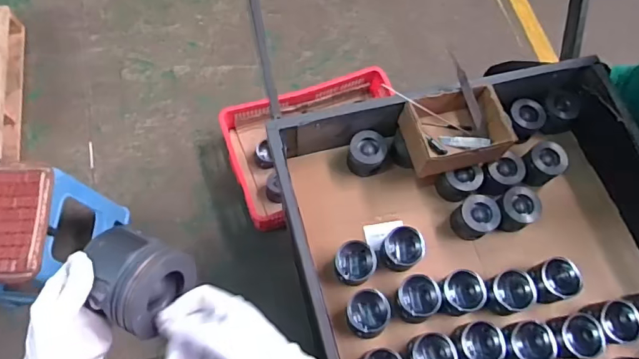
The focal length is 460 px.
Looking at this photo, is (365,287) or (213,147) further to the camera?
(213,147)

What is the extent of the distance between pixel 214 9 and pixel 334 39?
0.503 metres

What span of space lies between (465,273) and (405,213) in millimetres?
184

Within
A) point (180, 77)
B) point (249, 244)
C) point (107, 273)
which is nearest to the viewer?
point (107, 273)

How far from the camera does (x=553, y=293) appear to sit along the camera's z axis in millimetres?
915

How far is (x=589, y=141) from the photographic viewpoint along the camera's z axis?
1.088 metres

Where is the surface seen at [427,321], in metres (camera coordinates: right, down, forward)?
(0.221, 0.293, 0.945)

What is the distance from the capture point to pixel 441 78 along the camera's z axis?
177.7cm

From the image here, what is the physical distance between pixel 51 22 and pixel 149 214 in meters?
0.920

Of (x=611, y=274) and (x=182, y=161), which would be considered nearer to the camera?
(x=611, y=274)

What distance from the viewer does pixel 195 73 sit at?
1782mm

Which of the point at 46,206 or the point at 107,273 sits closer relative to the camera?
the point at 107,273

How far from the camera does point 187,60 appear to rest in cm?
179.5

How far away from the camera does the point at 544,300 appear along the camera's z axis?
932 mm

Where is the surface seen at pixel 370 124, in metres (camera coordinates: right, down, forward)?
(0.112, -0.122, 1.037)

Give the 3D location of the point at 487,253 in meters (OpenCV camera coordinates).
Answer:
(0.368, 0.164, 1.020)

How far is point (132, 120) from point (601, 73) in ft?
4.758

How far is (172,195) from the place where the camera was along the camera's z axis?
161.2cm

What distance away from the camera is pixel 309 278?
0.847 m

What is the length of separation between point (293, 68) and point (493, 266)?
3.639 feet

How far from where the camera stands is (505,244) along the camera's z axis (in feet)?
3.390

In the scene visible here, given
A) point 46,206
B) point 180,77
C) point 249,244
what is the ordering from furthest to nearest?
point 180,77 → point 249,244 → point 46,206

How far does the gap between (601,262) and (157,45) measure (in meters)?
1.643
